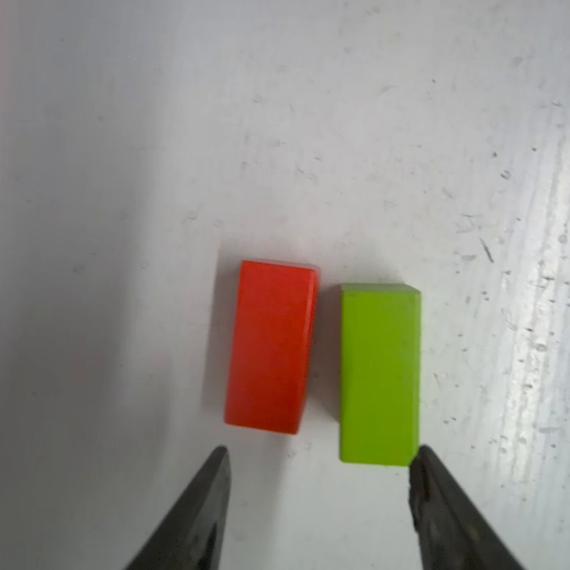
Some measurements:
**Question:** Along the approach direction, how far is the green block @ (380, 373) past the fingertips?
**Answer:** 1.4 inches.

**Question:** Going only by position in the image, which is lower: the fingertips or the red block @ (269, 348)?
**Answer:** The fingertips.

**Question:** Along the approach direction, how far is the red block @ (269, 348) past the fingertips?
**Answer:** 1.7 inches.

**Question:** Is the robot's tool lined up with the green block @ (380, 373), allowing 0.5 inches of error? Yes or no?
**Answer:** No.

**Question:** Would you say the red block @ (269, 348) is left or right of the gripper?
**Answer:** Left.

